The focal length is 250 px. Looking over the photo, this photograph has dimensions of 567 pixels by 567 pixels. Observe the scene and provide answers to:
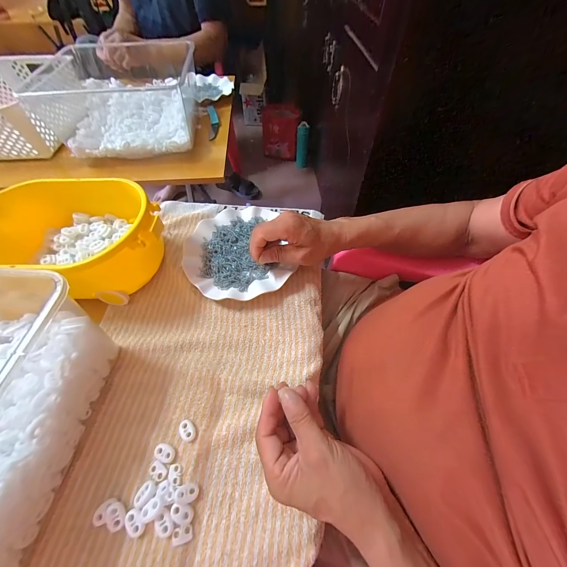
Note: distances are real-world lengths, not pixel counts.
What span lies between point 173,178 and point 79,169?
228mm

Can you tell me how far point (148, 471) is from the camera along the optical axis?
25.9cm

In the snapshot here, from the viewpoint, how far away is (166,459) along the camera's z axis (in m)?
0.260

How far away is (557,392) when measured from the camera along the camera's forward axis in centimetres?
16.2

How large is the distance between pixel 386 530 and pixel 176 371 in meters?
0.258

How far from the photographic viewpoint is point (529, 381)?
0.580 ft

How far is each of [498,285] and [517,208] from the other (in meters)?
0.129

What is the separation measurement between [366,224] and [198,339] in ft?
0.914

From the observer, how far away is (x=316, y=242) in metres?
0.324

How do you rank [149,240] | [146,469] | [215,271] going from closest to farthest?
1. [146,469]
2. [149,240]
3. [215,271]

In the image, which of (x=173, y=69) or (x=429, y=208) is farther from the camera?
(x=173, y=69)

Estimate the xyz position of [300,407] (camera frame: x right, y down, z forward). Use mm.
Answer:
(16, 117, 234)

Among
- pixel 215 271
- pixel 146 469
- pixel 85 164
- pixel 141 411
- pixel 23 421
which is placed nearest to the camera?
pixel 23 421

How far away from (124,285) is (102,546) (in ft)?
0.888

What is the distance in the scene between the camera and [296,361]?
319 millimetres

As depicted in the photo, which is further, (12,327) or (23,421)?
(12,327)

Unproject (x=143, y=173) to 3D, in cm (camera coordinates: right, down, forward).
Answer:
(-31.3, -24.5, 55.6)

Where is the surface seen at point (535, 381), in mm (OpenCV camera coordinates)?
(176, 68, 174)

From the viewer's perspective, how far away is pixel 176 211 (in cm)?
47.5

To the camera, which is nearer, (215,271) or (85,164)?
(215,271)

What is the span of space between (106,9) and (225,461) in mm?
1822

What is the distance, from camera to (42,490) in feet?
0.744

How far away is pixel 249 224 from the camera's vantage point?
429 mm
